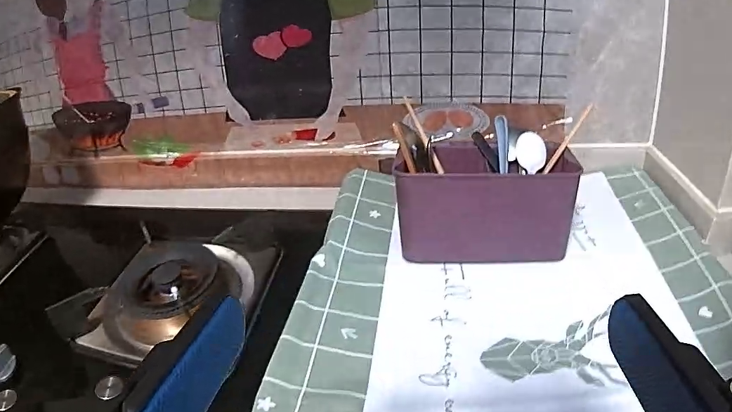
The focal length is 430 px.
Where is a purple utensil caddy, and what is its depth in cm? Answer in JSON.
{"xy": [467, 213], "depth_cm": 43.1}
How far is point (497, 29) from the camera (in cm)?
54.3
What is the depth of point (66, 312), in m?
0.29
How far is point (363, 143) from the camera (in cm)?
61.3
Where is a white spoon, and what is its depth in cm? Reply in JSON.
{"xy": [530, 146], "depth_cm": 46.1}
